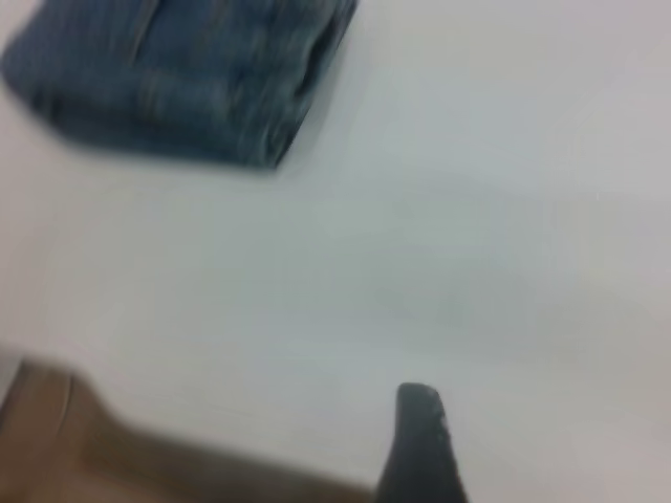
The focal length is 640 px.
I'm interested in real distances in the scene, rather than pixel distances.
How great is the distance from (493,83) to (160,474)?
1.227ft

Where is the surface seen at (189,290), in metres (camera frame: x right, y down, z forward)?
(-0.098, 0.024, 0.446)

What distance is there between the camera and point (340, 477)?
1.257 feet

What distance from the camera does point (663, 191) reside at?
0.45 metres

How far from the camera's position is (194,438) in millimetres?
400

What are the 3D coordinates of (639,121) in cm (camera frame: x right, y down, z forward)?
(23.0, -10.1, 47.9)

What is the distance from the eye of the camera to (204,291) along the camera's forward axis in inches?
17.52

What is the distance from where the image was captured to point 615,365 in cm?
40.1

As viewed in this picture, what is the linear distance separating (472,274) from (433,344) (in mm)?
58

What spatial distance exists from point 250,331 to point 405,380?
10.8cm

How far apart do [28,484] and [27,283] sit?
0.14 m

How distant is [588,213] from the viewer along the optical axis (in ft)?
1.48

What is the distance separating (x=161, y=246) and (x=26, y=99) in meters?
0.18

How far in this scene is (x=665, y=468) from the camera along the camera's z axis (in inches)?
14.64

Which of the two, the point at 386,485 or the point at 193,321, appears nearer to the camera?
the point at 386,485

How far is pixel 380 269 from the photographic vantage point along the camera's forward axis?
1.456 feet

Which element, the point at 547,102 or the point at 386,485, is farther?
the point at 547,102

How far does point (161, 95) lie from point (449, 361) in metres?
0.29

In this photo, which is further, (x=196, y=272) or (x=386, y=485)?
(x=196, y=272)

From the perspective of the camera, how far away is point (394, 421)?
1.290 ft

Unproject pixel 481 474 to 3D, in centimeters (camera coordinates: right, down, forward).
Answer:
(8.9, 12.8, 37.8)
